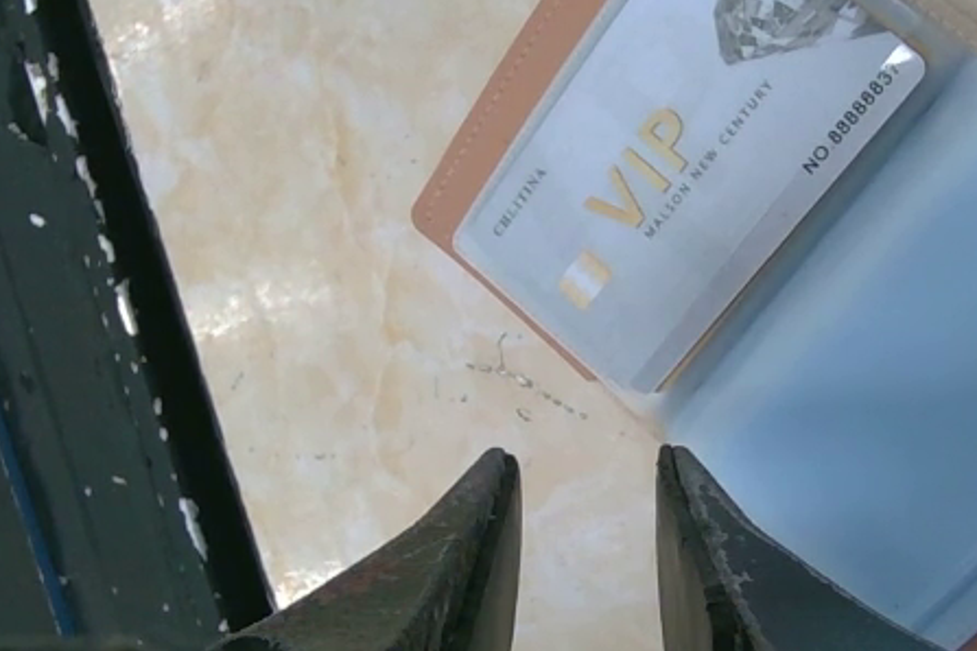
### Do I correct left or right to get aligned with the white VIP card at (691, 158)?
Right.

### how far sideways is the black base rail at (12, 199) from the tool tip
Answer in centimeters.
Left 16.9 centimeters.

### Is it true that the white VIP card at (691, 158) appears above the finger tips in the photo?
Yes.

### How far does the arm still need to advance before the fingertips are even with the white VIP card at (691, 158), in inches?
2.6 inches.

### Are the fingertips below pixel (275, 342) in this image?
Yes.

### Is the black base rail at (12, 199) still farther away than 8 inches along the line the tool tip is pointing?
No.

